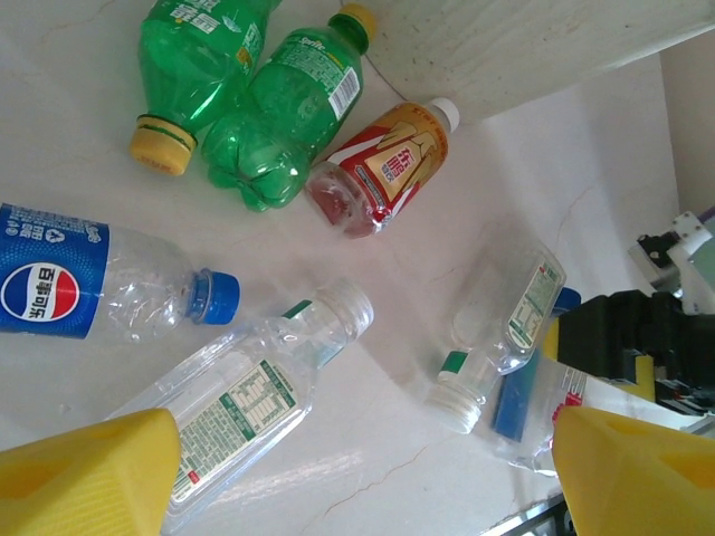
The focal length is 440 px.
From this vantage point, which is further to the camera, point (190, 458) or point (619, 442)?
point (190, 458)

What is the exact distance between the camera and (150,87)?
23.3 centimetres

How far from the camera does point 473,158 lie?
0.41 m

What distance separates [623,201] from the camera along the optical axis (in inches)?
21.38

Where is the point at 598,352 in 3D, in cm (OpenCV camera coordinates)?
(16.5, 5.8, 29.9)

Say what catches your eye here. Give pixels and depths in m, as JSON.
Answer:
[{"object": "red label", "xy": [385, 168], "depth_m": 0.279}, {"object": "Pepsi bottle", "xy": [78, 285], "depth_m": 0.187}]

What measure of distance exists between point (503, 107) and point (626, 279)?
0.996ft

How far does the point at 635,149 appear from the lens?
572 millimetres

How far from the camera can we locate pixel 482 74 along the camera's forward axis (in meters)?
0.31

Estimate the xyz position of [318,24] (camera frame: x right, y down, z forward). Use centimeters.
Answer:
(-3.0, -18.5, 33.2)

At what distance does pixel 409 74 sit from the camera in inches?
13.39

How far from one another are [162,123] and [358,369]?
203 mm

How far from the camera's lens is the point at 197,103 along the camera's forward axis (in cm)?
23.6

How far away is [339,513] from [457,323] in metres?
0.17

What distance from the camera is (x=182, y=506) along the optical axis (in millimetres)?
195

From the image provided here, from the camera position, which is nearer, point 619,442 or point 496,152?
point 619,442

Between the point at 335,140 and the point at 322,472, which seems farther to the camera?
the point at 335,140

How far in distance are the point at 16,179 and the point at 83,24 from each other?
0.322 feet
